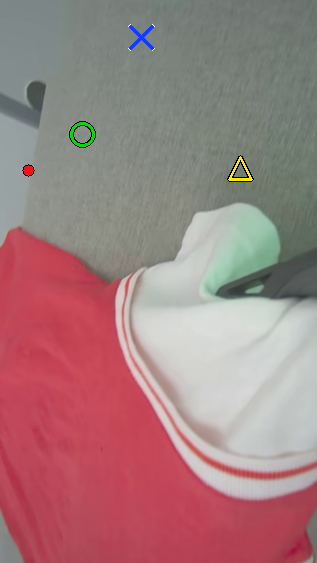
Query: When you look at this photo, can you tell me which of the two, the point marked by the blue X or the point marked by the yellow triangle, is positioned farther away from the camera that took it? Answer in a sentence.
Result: The more distant is the point marked by the blue X.
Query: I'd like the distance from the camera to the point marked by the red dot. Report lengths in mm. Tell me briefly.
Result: 489 millimetres.
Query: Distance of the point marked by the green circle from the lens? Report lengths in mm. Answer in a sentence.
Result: The point marked by the green circle sits about 258 millimetres away.
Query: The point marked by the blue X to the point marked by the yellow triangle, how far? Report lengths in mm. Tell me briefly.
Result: Estimated: 133 millimetres.
